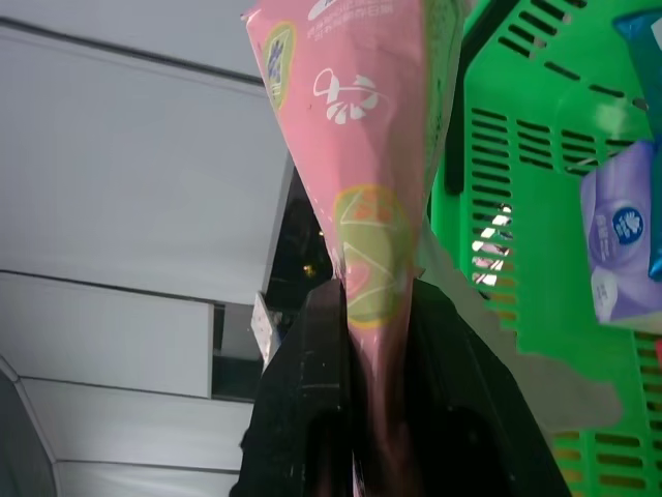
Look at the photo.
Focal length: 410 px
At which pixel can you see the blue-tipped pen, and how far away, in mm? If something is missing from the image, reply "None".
None
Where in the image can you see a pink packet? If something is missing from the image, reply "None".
363,135
